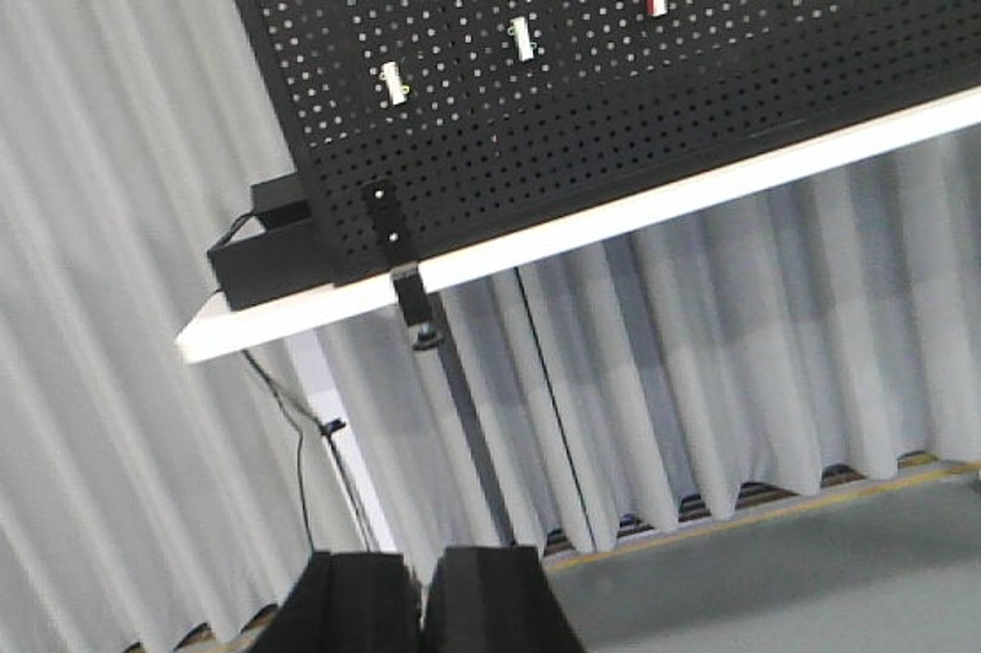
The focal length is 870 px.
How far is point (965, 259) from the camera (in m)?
1.55
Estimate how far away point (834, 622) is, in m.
1.41
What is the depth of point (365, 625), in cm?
10.1
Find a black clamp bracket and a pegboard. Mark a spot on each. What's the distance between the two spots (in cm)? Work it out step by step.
Black clamp bracket: at (381, 202), depth ≈ 87.6 cm
Pegboard: at (629, 101), depth ≈ 84.1 cm
Offset across the image ≈ 25.6 cm
Depth offset = 87.6 - 84.1 = 3.5 cm
Distance = √(offset across the image² + depth offset²) = √(25.6² + 3.5²) = 25.8 cm
